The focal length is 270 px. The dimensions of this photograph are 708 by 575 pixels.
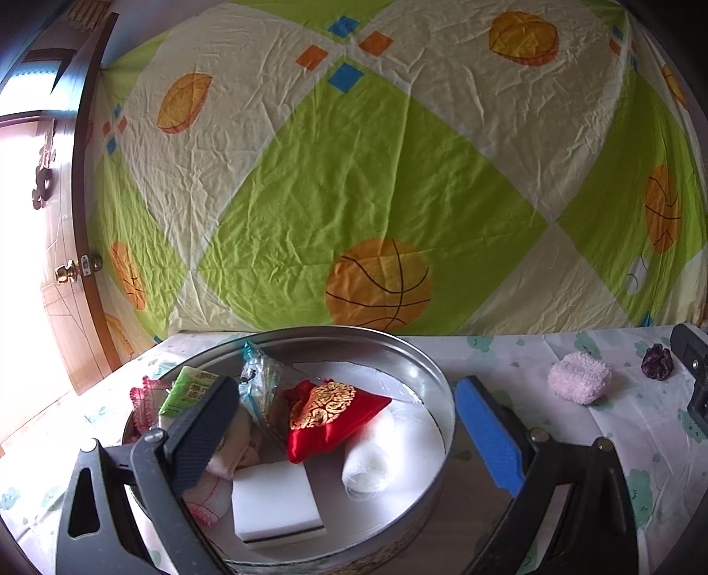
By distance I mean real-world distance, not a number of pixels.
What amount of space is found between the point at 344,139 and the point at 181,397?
0.327 meters

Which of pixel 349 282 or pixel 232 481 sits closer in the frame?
pixel 232 481

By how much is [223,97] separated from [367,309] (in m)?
0.409

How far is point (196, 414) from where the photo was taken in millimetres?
77

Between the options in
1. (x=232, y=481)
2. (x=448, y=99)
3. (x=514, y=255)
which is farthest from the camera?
(x=514, y=255)

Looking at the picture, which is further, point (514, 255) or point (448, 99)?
point (514, 255)

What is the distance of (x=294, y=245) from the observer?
1.182 feet

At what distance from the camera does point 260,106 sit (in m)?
0.298

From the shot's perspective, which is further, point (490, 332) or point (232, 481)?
point (490, 332)

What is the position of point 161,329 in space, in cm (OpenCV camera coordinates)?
(-42.8, 6.4, 52.1)

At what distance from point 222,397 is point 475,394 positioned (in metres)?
0.100

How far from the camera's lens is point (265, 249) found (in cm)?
37.3

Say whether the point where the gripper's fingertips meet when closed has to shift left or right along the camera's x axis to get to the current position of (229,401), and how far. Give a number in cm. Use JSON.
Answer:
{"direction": "left", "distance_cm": 4.7}

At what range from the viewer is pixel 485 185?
27.6 cm

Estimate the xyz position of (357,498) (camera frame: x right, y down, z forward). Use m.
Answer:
(0.008, 0.135, 0.151)

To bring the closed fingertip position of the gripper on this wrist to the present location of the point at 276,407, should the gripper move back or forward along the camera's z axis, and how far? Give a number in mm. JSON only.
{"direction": "forward", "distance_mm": 81}

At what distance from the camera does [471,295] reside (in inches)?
13.76

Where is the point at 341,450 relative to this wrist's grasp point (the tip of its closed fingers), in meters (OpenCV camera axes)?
(-0.003, 0.076, 0.050)

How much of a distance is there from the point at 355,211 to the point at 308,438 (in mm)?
263

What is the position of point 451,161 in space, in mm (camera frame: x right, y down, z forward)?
(126, -169, 275)

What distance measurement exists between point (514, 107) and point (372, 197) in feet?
0.773

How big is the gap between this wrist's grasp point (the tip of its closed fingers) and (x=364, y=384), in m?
0.168

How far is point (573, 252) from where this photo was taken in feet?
0.948

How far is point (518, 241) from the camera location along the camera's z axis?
0.298 meters

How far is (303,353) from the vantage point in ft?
1.078

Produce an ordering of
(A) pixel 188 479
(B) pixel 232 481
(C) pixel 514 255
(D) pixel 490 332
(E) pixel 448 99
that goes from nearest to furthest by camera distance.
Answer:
(A) pixel 188 479 → (B) pixel 232 481 → (E) pixel 448 99 → (C) pixel 514 255 → (D) pixel 490 332

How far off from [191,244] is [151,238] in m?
0.122
